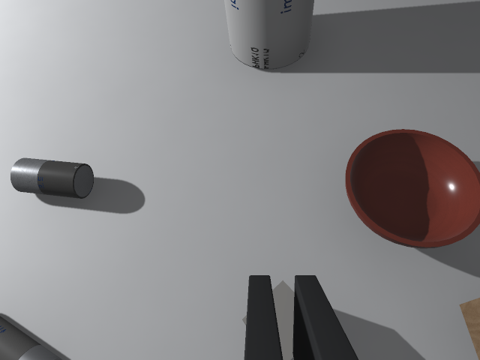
Operator: Give the straight-line distance between the battery @ <52, 178> and the tool tip.
(1) 13 cm
(2) 5 cm
(3) 8 cm
(4) 21 cm
Robot: (4) 21 cm
Operator: how far left or right do the fingers have to go to be in line with the battery @ <21, 345>
(1) left 14 cm
(2) right 14 cm
Robot: (1) left 14 cm
Operator: Need to align with the spot at <334, 14>: what's my horizontal and vertical correction?
(1) right 8 cm and up 14 cm
(2) right 8 cm and down 14 cm
(3) left 8 cm and down 14 cm
(4) left 8 cm and up 14 cm
Robot: (1) right 8 cm and up 14 cm
Operator: Left of the end effector or right of it, where's the bowl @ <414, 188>?
(1) left
(2) right
Robot: (2) right
Operator: The bowl — how far ahead of the fingertips along the approach axis?
(1) 15 cm
(2) 9 cm
Robot: (1) 15 cm
Operator: how far forward must the claw go to be level with the battery @ <21, 345>
(1) 9 cm
(2) 4 cm
Robot: (1) 9 cm
